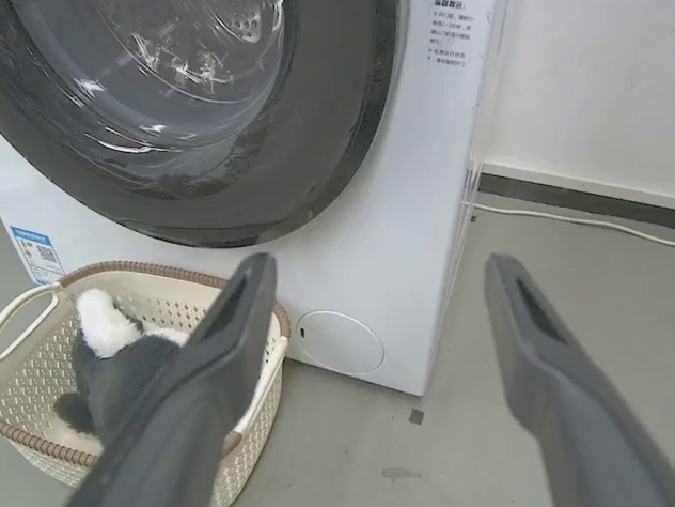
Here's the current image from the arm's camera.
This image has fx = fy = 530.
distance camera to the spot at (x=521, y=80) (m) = 0.88
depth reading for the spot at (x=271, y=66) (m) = 0.48
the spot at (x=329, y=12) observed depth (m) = 0.36
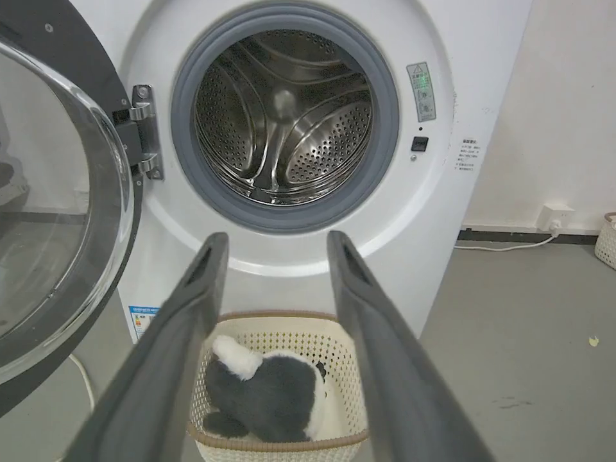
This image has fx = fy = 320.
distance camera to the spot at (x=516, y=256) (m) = 1.12
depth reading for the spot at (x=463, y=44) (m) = 0.40
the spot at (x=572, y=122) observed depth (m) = 0.99
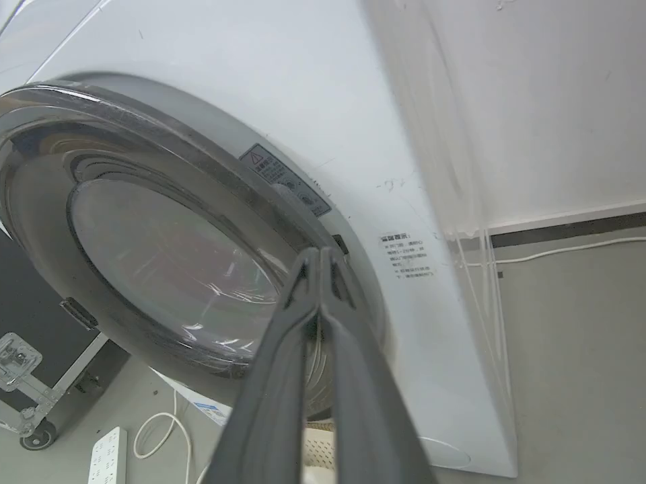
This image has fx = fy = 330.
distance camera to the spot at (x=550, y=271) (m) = 0.75
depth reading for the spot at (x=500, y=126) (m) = 0.66
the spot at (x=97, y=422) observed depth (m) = 0.97
